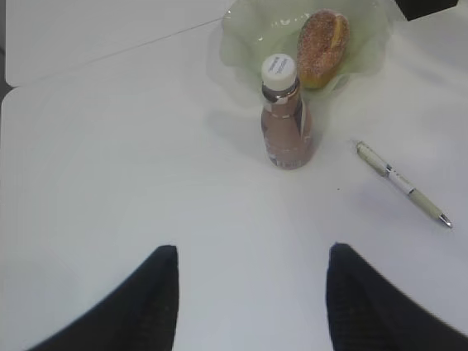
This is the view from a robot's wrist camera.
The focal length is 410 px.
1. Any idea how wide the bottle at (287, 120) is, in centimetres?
Approximately 4.7 cm.
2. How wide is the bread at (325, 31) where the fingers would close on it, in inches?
Approximately 2.3 in.
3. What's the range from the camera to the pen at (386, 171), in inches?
Approximately 18.7 in.
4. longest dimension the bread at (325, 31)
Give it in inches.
Approximately 4.0 in.
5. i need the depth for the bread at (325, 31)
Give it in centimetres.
Approximately 51.3 cm.
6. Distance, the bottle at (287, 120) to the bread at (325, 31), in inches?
Approximately 6.5 in.
